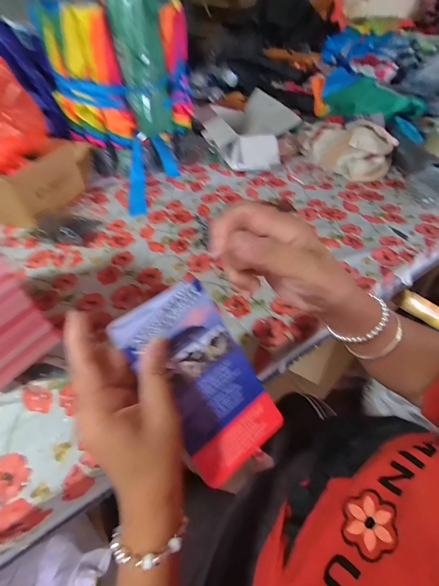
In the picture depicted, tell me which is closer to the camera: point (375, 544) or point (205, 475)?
point (375, 544)

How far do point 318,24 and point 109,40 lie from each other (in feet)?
3.041

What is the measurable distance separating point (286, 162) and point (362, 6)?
1.370 meters

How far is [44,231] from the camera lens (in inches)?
18.80

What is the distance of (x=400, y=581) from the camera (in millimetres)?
156

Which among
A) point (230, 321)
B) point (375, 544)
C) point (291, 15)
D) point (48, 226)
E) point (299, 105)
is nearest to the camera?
point (375, 544)

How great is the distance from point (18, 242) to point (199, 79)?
0.818 m

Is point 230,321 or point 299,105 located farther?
point 299,105

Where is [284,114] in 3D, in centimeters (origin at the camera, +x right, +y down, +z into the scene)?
(17.7, -48.8, 71.3)

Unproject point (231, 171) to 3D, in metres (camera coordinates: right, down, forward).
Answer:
(0.032, -0.313, 0.670)

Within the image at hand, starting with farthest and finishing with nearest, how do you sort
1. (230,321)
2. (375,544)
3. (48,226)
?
1. (48,226)
2. (230,321)
3. (375,544)

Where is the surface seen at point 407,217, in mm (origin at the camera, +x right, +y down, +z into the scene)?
(386, -155, 535)

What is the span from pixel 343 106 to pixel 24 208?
0.851 metres

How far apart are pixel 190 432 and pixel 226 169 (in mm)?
634

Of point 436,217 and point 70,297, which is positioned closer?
point 70,297

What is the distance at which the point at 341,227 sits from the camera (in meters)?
0.512

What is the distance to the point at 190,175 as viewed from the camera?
66.0 cm

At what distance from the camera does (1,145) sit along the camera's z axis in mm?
470

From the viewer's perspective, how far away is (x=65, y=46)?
48.8 cm

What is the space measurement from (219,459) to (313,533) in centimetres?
9.8

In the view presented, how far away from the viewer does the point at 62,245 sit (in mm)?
482

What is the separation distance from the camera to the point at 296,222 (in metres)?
0.179

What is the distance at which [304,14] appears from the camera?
3.172 ft
